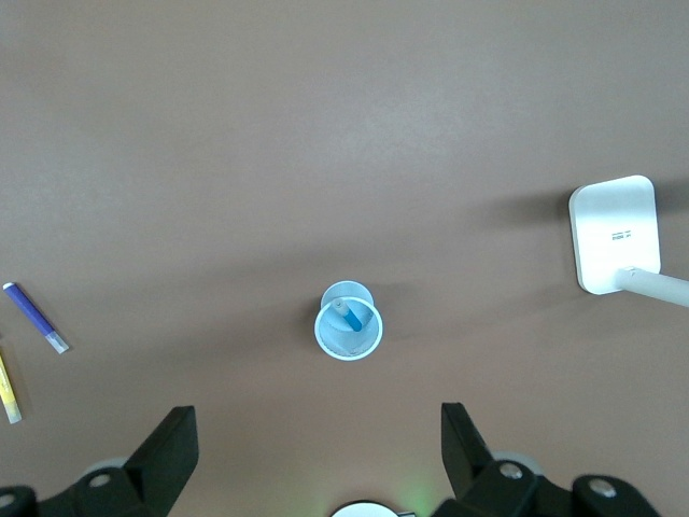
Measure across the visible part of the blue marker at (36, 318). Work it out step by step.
True span ≈ 13.2 cm
Endpoints: (7, 284), (64, 351)
Apparent span = √((64 − 7)² + (351 − 284)²) = 88 px
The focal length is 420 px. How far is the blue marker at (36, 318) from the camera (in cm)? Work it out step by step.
Distance = focal length × true span ÷ apparent span = 420 × 13.2 ÷ 88 = 63.0 cm
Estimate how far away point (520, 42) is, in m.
0.582
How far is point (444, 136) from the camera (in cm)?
60.4
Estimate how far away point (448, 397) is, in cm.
67.5
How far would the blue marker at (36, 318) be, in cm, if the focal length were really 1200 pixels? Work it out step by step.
Distance = focal length × true span ÷ apparent span = 1200 × 13.2 ÷ 88 = 180.0 cm
